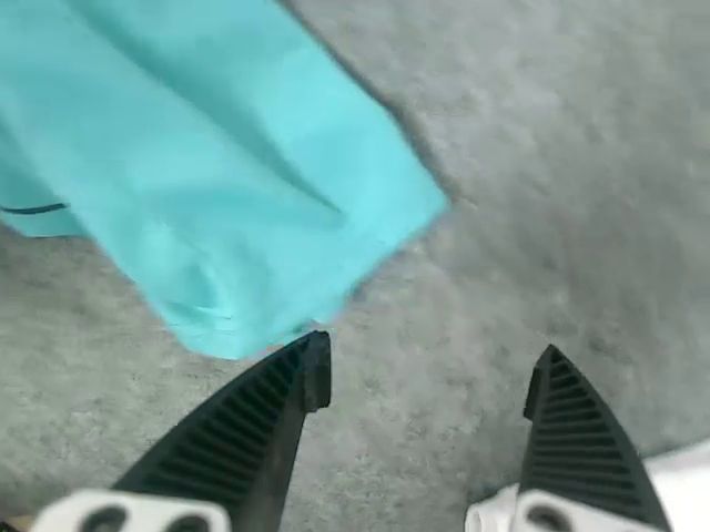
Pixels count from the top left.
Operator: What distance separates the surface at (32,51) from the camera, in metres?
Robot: 0.194 m
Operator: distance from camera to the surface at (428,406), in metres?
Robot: 0.256 m
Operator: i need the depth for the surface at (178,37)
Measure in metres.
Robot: 0.197 m
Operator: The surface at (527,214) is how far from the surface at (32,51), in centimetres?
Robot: 21.5 cm
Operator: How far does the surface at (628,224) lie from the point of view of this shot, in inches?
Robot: 9.2 in
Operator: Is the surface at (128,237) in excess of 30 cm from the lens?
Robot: no
